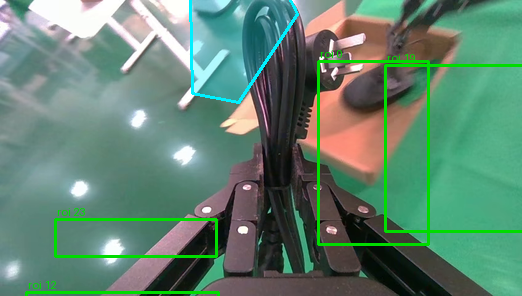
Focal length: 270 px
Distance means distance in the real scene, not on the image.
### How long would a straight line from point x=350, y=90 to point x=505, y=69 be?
20.9 cm.

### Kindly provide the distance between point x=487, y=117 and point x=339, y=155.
20.3 cm.

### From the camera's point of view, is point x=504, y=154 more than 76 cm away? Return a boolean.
False

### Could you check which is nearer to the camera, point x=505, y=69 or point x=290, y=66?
Point x=290, y=66.

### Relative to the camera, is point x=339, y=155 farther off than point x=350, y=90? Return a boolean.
False

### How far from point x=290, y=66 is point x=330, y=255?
8.8 cm.

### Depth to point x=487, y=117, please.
35.9 cm.

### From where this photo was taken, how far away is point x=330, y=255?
8.5 cm.

